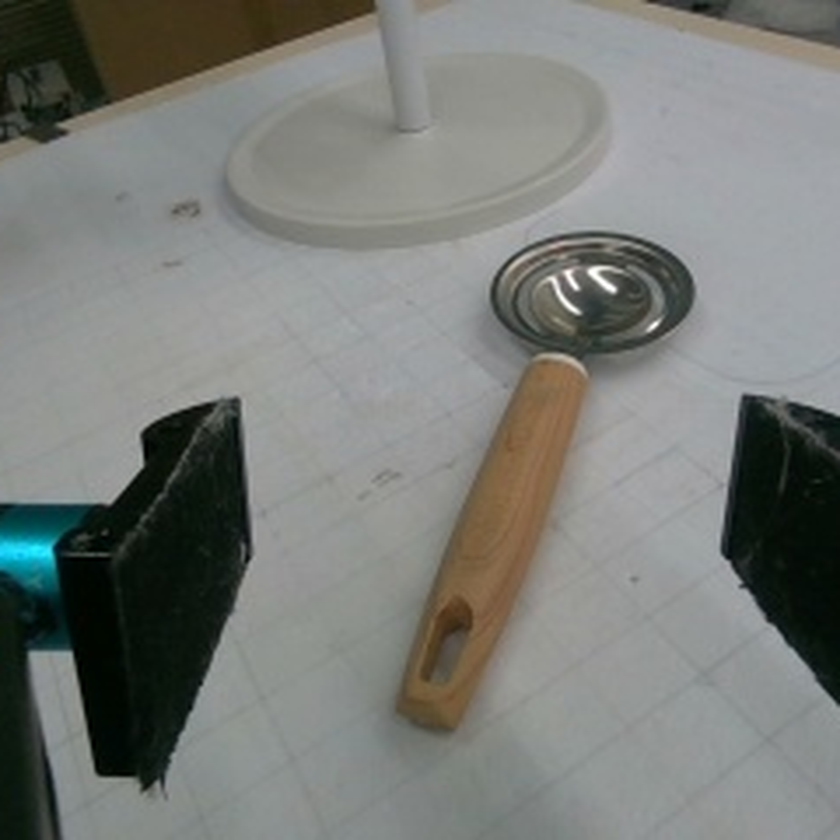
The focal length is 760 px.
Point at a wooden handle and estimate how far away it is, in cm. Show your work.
Position in the image: (505, 512)
Edge pixels: (456, 525), (530, 554)
Apparent span = √((530 − 456)² + (554 − 525)²) = 79 px
Real span ≈ 2.1 cm
Depth = focal length × real span / apparent span = 760 × 2.1 / 79 = 20.2 cm
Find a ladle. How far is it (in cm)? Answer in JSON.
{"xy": [593, 288], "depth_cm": 27.9}
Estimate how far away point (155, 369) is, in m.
0.307
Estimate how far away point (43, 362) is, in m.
0.325
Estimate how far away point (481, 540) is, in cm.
19.9
